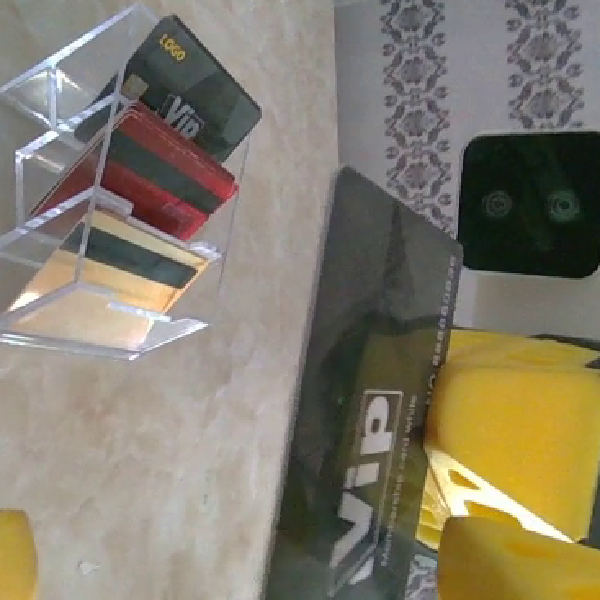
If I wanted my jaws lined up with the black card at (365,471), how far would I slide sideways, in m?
right by 0.019
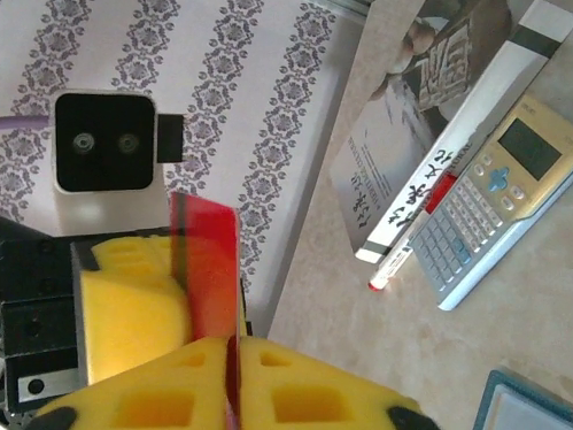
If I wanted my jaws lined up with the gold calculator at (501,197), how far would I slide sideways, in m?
right by 0.199
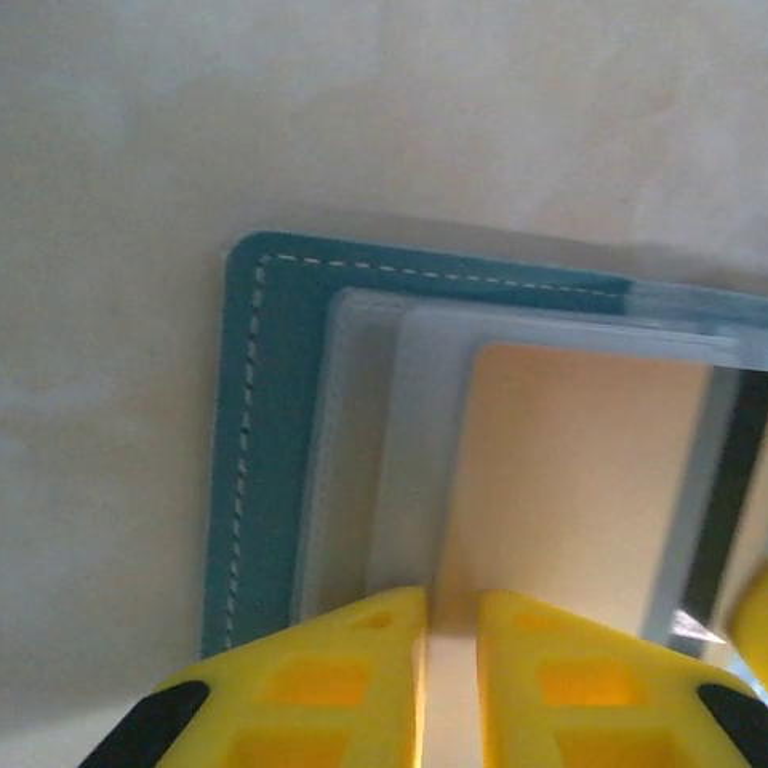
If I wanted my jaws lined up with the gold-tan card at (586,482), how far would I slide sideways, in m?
right by 0.021
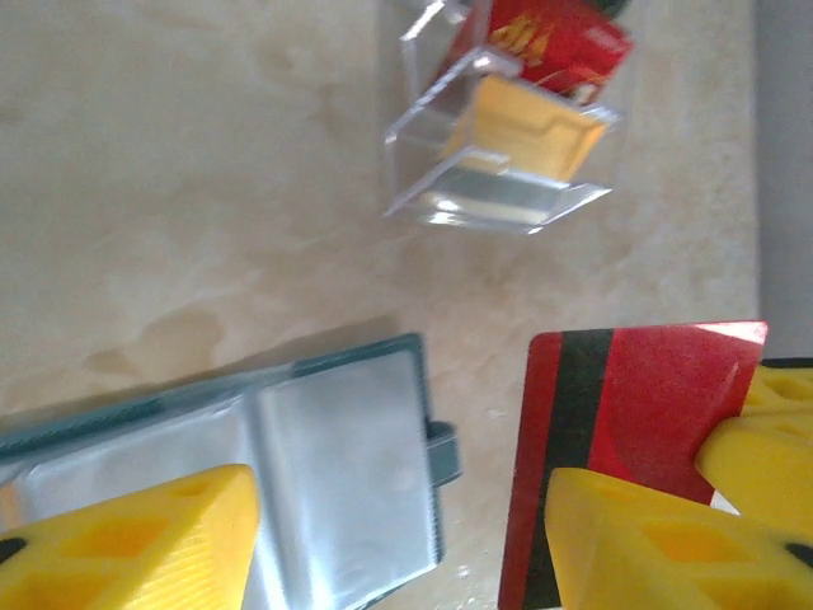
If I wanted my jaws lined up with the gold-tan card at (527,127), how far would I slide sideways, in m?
right by 0.051
